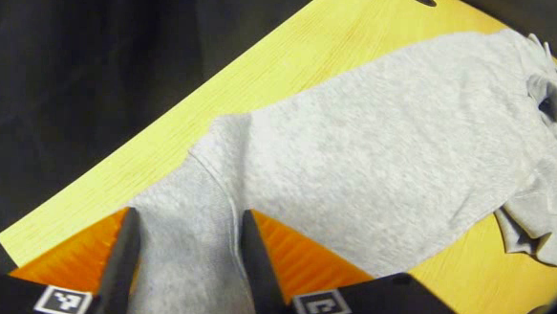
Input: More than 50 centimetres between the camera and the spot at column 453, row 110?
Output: No
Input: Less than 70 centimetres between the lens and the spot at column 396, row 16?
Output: Yes
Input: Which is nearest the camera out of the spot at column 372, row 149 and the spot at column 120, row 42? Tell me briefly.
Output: I'd say the spot at column 372, row 149.
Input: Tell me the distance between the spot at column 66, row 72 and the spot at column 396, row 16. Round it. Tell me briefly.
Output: They're about 54 centimetres apart.
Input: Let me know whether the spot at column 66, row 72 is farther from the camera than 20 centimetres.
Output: Yes
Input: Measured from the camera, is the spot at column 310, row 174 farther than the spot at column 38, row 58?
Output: No
